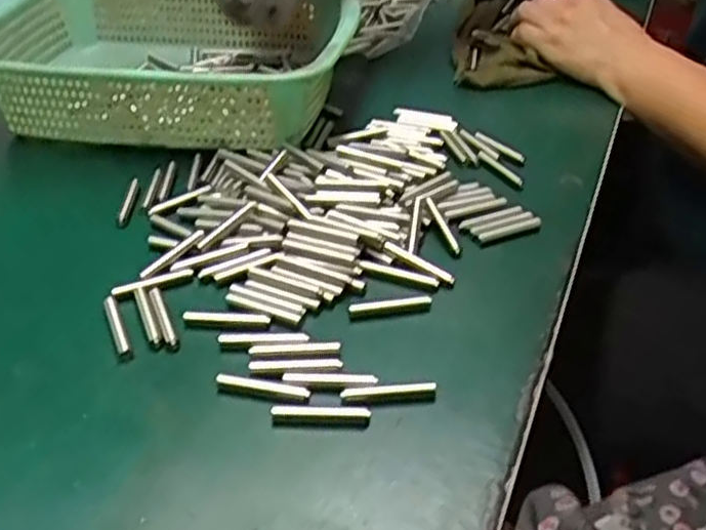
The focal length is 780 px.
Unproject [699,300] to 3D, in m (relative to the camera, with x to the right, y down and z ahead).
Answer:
(0.287, 0.030, 0.649)

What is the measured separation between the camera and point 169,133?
0.58 m

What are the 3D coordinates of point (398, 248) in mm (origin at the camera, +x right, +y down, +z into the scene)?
(28, -10, 489)

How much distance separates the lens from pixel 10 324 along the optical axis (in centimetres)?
44.5

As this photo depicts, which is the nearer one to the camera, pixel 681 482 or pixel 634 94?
pixel 681 482

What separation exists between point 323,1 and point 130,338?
1.220 feet

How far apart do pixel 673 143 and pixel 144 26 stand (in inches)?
19.47

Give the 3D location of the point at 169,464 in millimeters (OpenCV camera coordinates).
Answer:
(-86, 93, 365)

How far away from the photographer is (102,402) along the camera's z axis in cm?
39.6

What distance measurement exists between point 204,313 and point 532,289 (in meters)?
0.20

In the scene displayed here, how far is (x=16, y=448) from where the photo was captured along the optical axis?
0.37m

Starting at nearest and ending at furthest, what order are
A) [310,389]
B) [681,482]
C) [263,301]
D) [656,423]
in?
[681,482]
[310,389]
[263,301]
[656,423]

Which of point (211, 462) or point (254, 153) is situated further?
point (254, 153)

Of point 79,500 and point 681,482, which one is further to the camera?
point 79,500

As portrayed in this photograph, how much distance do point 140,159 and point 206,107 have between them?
76 millimetres

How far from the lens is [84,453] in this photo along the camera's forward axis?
369 mm

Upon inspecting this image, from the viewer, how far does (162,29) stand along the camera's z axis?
74.9cm

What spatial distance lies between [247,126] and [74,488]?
298mm

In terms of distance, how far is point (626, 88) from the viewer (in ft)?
2.22

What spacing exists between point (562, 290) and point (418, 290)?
0.289 ft

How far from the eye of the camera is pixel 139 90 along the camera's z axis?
1.819ft

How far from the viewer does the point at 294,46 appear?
27.89 inches

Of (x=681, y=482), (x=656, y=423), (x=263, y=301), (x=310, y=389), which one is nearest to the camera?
(x=681, y=482)
